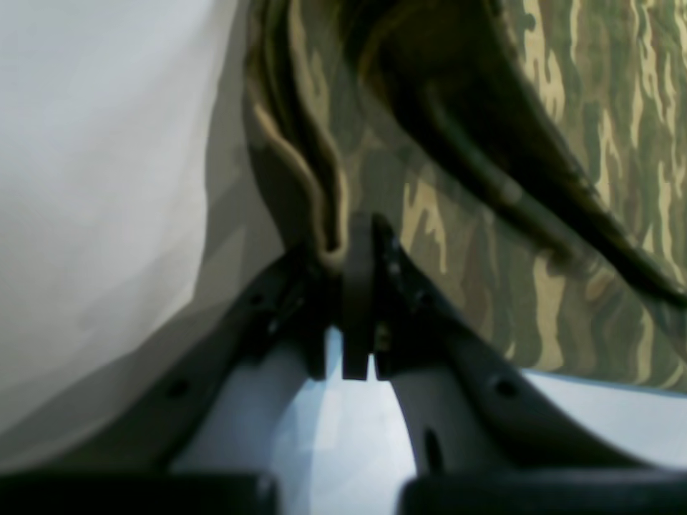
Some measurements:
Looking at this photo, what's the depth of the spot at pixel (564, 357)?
7.1 inches
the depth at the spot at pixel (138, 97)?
4.0 inches
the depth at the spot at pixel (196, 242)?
4.2 inches
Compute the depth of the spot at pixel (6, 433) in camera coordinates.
3.3 inches
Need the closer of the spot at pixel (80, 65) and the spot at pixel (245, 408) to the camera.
the spot at pixel (245, 408)
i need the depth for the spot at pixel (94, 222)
3.8 inches
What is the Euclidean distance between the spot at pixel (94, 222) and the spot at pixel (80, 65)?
1.6 inches
